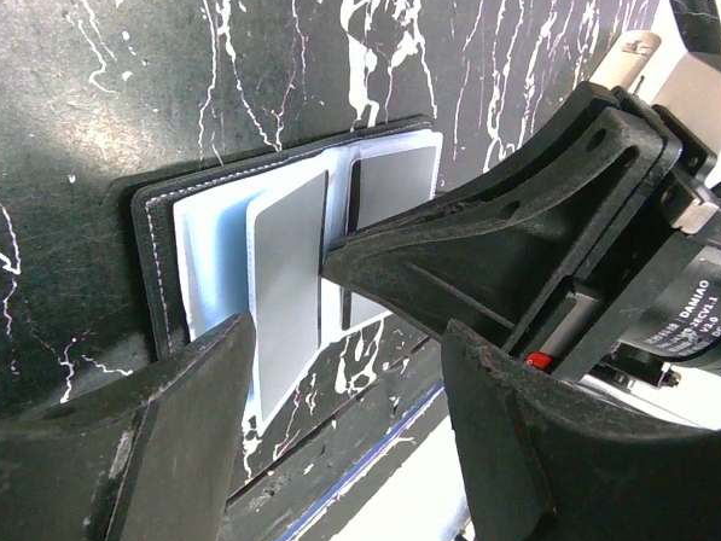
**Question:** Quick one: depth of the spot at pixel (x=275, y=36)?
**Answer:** 14.9 cm

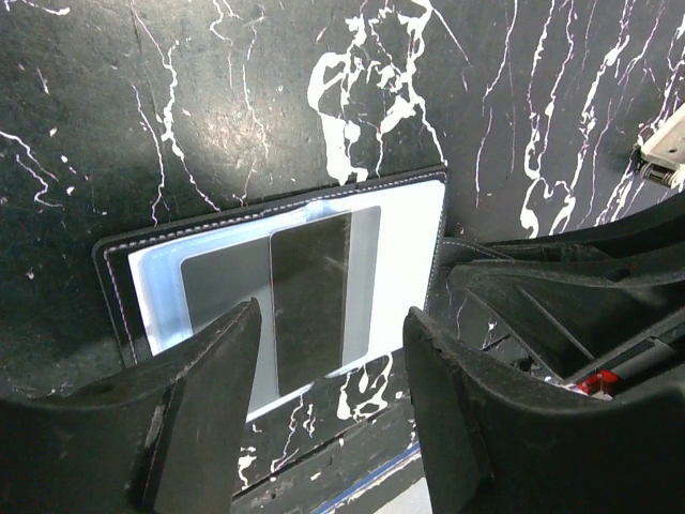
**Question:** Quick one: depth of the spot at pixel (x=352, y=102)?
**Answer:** 16.2 cm

